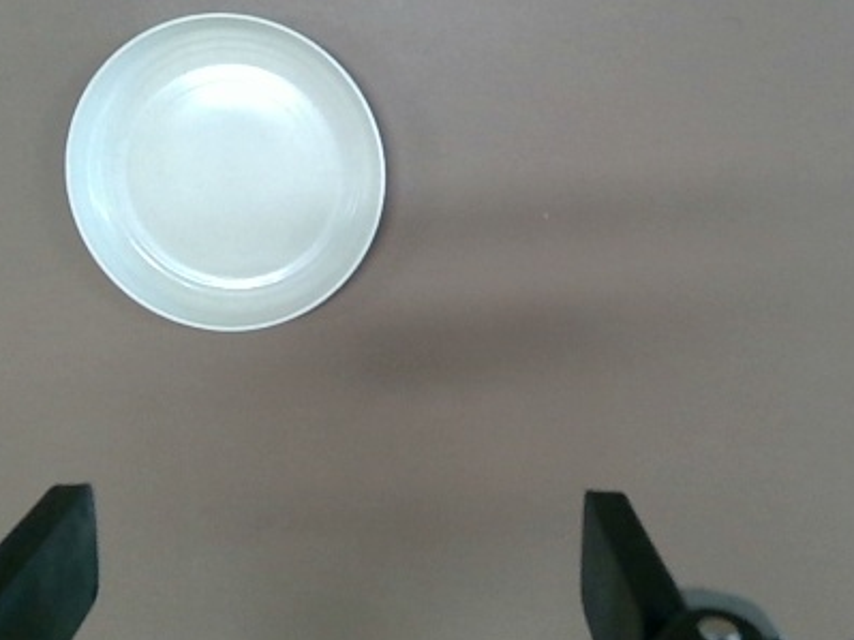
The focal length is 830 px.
distance, fingertips to the plate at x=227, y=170 (m) = 0.391
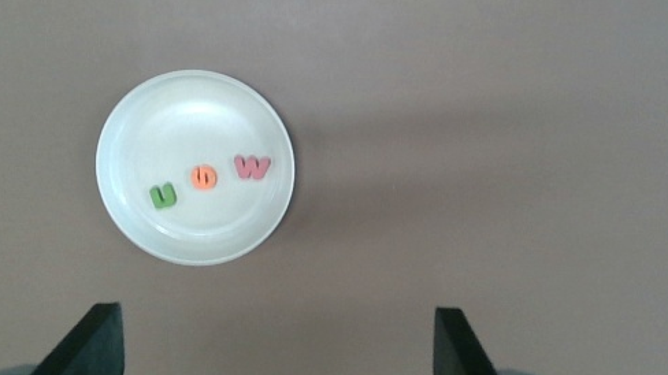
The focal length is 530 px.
distance, fingertips to the plate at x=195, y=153 (m) = 0.404
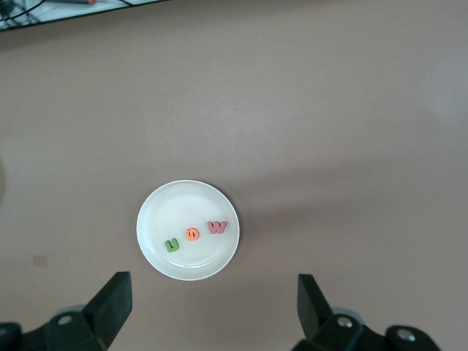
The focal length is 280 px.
distance, fingertips to the plate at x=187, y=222 (m) = 0.407
